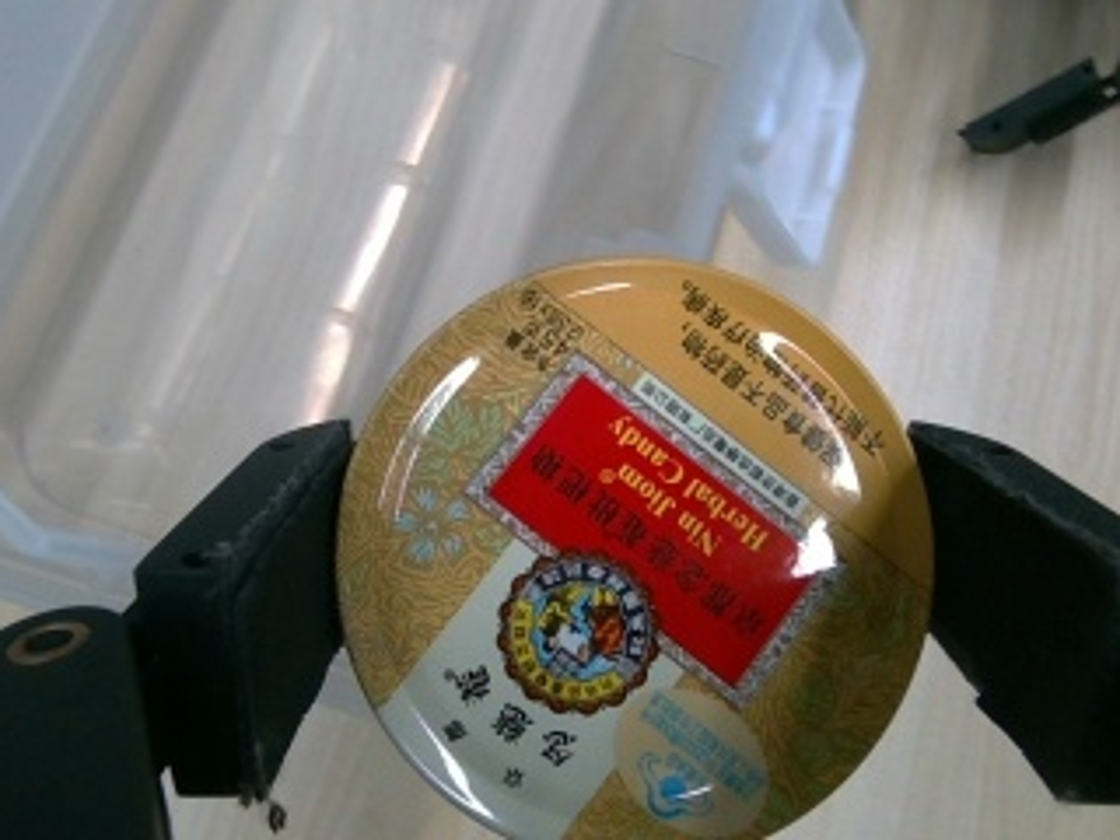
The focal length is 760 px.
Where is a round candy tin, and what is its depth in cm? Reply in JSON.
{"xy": [635, 519], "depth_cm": 8.3}
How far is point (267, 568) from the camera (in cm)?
7.0
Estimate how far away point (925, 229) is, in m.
0.265
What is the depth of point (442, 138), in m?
0.264
